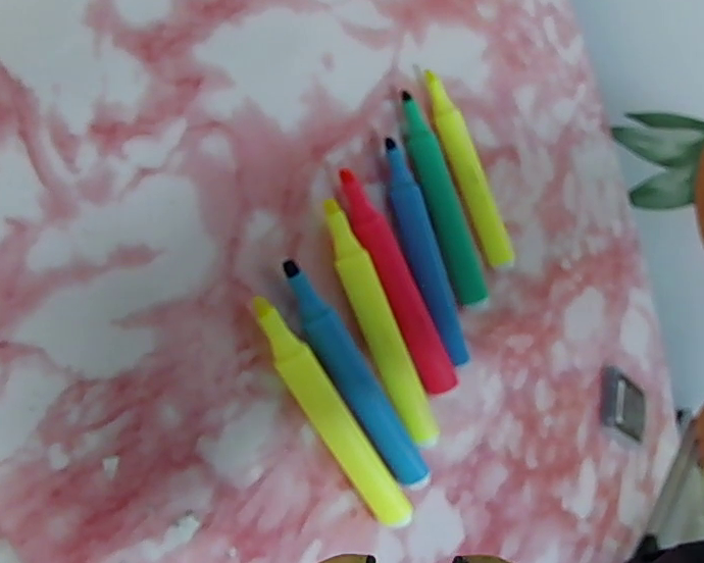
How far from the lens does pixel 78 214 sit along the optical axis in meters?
0.212

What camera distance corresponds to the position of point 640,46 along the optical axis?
2.051ft

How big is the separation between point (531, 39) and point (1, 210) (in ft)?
1.408

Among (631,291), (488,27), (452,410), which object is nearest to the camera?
(452,410)

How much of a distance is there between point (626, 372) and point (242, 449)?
1.348ft

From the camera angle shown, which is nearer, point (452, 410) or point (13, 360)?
point (13, 360)

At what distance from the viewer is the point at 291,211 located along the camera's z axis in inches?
11.27

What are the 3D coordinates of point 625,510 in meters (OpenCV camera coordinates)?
(0.228, 0.198, 0.531)

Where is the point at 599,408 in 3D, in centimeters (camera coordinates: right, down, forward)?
(18.8, 9.9, 50.2)

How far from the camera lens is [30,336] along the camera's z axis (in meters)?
0.194

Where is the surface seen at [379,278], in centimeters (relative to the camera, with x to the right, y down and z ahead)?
(1.2, -0.1, 31.1)

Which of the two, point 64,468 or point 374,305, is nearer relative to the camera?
point 64,468

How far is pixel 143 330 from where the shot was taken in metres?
0.226

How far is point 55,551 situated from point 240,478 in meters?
0.080

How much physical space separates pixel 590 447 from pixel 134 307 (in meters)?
0.376

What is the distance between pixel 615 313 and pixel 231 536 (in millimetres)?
416

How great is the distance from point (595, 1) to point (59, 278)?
618 mm

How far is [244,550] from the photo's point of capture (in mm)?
242

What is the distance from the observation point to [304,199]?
0.292 m

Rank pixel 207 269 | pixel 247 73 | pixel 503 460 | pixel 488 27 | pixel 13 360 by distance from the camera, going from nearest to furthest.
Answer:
pixel 13 360 < pixel 207 269 < pixel 247 73 < pixel 503 460 < pixel 488 27

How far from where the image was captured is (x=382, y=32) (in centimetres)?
35.0

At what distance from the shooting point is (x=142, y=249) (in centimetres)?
23.0

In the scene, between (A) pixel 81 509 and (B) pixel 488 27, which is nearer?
(A) pixel 81 509
